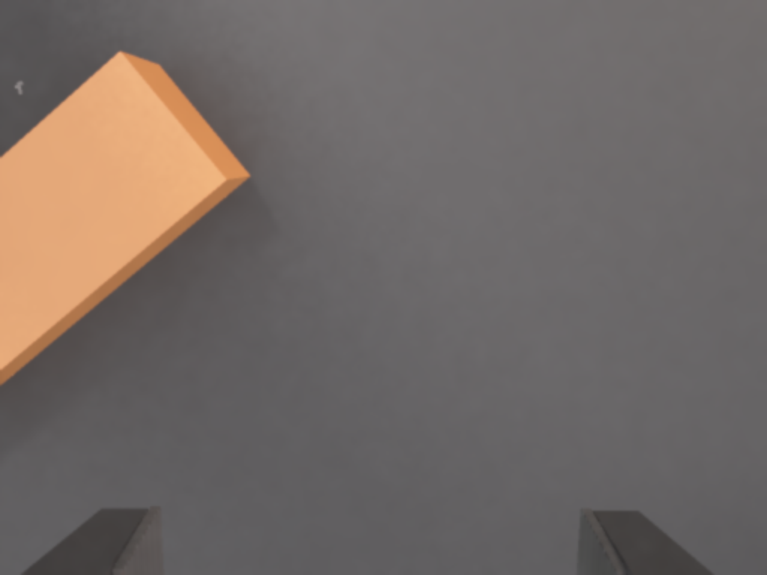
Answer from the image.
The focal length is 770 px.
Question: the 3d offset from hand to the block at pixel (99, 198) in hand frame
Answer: Left by 5.7 centimeters, up by 5.0 centimeters and forward by 5.4 centimeters

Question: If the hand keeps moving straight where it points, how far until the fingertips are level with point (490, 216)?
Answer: 7.5 centimeters

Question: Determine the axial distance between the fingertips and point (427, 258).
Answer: 7.5 centimeters

